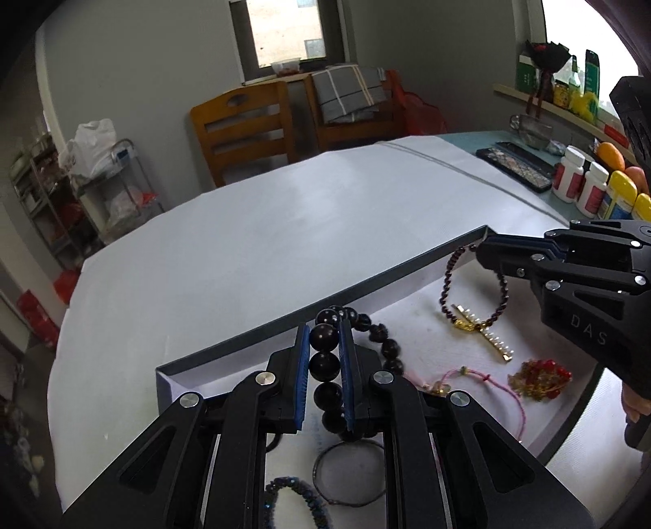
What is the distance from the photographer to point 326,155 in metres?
0.427

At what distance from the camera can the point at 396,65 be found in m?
0.842

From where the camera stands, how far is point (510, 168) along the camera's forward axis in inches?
13.15

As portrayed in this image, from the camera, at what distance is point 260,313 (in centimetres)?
21.0

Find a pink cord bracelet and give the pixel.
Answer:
[468, 377]

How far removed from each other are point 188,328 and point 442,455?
0.225 metres

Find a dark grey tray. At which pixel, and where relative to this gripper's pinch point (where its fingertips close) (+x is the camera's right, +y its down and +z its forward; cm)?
[368,284], offset (2.9, -2.4, 3.7)

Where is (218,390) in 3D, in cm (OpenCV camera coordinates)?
(-8.1, 9.1, 16.1)

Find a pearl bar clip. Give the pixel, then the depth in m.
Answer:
[486, 334], 0.158 m

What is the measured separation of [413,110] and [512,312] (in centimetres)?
100.7

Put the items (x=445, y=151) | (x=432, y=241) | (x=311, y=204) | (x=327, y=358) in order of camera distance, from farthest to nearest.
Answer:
(x=445, y=151), (x=311, y=204), (x=432, y=241), (x=327, y=358)

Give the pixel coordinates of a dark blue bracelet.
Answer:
(293, 495)

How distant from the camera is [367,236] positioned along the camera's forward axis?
26.2 cm

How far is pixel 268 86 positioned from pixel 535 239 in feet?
3.367

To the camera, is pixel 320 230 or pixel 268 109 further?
pixel 268 109

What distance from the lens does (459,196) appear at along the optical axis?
0.296 meters

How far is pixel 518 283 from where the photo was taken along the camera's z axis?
0.185 m

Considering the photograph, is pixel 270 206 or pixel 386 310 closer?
pixel 386 310

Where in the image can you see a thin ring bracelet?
(350,476)

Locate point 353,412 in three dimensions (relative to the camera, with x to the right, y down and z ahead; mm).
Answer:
(8, 42, 64)

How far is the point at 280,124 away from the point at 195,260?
835 mm

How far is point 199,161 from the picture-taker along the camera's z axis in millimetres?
956
